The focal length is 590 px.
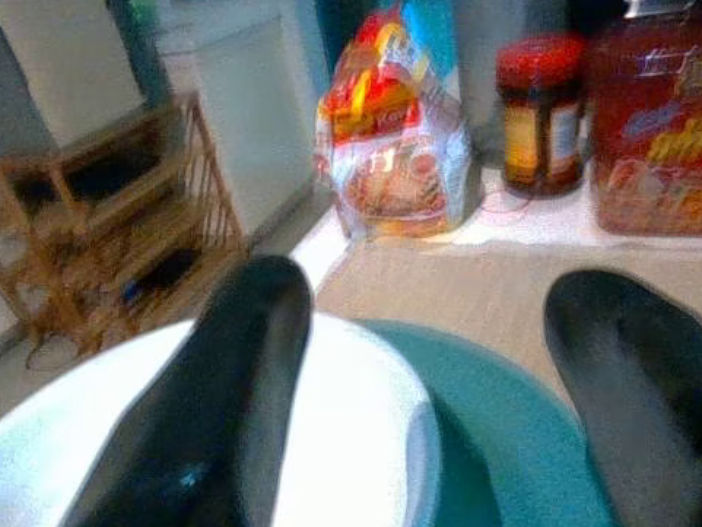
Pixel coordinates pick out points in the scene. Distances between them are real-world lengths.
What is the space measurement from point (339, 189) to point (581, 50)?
0.18 metres

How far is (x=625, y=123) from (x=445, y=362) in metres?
0.19

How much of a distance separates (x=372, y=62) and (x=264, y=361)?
0.35 m

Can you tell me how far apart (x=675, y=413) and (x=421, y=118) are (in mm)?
351

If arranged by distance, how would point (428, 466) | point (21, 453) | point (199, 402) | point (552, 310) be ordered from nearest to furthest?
point (199, 402) → point (552, 310) → point (428, 466) → point (21, 453)

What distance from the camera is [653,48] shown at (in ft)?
1.05

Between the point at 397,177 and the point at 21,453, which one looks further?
the point at 397,177

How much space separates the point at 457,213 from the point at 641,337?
33.9cm

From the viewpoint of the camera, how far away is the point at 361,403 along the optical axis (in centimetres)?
19.7

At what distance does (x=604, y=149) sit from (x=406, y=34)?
0.16m

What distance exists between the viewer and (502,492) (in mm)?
190

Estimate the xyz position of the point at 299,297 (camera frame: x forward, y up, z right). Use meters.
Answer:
(0.096, -0.005, -0.008)

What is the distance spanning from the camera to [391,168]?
40.3 centimetres

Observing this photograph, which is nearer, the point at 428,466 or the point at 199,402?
the point at 199,402

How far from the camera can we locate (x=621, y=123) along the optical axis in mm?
334

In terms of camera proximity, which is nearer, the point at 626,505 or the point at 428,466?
the point at 626,505

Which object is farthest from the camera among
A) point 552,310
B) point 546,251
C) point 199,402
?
point 546,251

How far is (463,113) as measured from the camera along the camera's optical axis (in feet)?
1.37

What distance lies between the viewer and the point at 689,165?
1.071 feet

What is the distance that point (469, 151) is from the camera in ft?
1.33

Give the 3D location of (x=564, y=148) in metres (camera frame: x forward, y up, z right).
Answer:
(0.407, 0.081, 0.150)

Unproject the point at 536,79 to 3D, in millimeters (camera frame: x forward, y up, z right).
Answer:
(391, 124, 125)

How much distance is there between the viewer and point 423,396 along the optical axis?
0.17m
